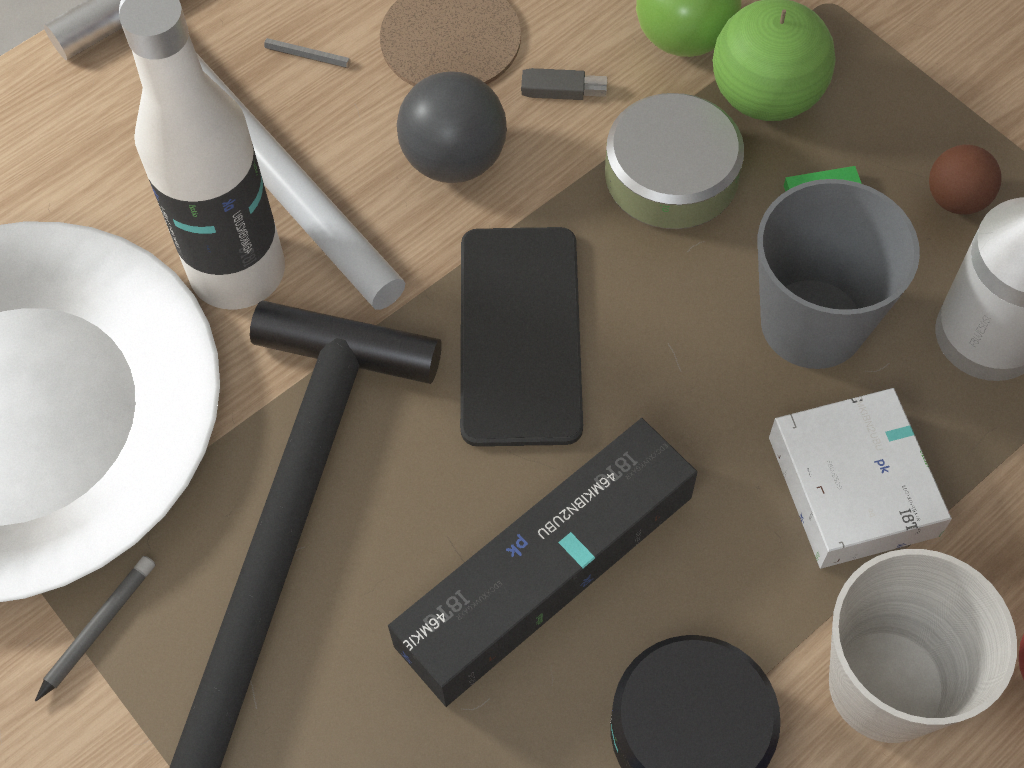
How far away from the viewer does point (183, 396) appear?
33.90 inches

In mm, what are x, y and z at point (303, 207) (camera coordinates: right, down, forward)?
(-128, -108, 911)

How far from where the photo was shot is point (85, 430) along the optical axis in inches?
33.97

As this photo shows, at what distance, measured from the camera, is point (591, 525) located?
0.793 meters

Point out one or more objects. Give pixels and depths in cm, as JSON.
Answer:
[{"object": "plug", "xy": [561, 84], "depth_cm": 96.7}, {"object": "coaster", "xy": [450, 38], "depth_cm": 99.7}]

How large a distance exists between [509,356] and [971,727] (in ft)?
1.074

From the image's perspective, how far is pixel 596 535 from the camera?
0.790 m

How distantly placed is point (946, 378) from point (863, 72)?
23.0cm

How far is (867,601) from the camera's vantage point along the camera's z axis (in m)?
0.763

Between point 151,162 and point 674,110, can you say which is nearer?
point 151,162

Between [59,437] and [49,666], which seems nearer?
[49,666]

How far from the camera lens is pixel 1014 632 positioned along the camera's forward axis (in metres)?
0.713

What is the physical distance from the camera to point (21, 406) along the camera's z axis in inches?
34.29

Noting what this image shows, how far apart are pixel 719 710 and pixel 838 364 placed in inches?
9.32

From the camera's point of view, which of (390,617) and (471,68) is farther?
(471,68)

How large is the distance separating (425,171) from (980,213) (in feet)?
1.140

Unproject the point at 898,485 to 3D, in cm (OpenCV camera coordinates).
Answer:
(21.2, 5.6, 81.3)

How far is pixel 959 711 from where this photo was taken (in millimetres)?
729
